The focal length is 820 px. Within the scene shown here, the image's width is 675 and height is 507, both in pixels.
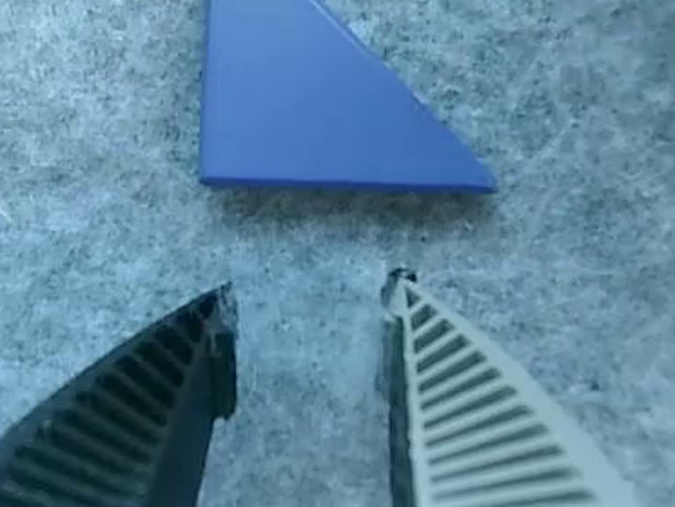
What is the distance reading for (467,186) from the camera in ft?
0.418

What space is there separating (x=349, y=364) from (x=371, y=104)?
0.138ft

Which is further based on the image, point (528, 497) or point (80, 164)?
point (80, 164)

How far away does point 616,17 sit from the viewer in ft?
0.447

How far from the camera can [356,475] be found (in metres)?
0.135

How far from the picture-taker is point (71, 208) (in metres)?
0.137

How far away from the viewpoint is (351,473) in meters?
0.135

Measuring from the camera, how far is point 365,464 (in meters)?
0.135

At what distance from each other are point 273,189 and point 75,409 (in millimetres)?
53

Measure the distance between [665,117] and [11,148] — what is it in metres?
0.109

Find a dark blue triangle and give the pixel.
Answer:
(293, 88)

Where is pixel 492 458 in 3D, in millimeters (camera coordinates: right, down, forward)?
(16, 21, 90)

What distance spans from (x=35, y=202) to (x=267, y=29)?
1.97 inches

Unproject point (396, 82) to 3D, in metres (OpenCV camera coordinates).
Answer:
(0.009, -0.026, 0.126)

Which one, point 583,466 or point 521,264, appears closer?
point 583,466

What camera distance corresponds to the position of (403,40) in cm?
13.6

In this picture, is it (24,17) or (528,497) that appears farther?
(24,17)

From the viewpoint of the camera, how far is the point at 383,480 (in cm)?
13.5
